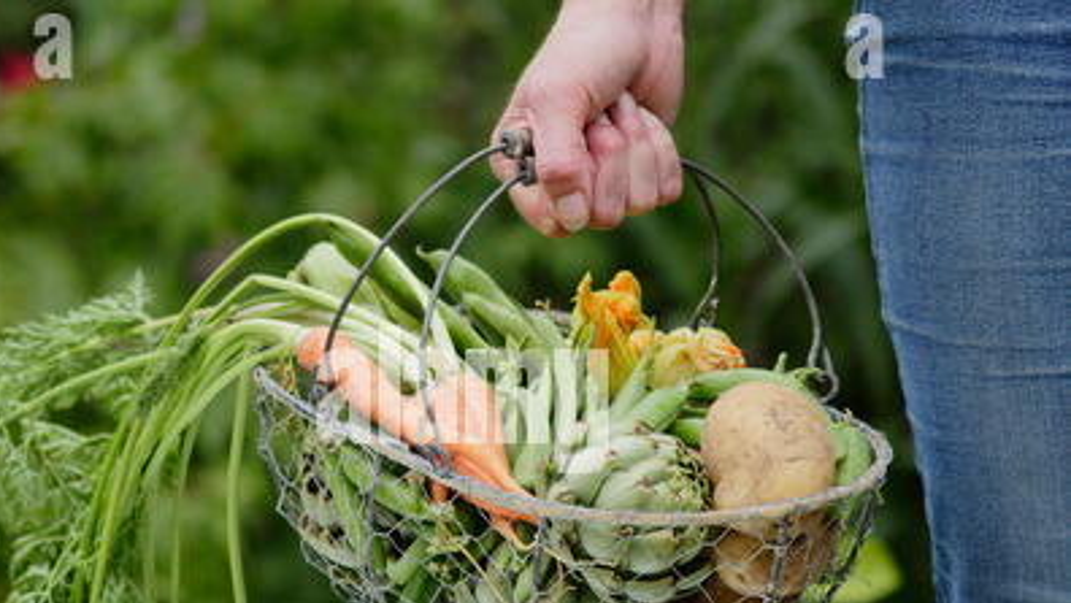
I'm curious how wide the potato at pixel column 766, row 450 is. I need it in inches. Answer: Something like 3 inches.
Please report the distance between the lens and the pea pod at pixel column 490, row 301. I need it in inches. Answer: Roughly 63 inches from the viewpoint.
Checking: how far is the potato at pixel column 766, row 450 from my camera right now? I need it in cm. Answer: I'd estimate 142 centimeters.
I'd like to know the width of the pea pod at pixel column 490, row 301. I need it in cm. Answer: It's about 2 centimeters across.
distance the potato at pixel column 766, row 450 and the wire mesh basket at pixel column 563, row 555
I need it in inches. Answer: About 5 inches.
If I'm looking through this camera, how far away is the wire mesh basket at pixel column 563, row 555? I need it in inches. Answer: Roughly 56 inches.
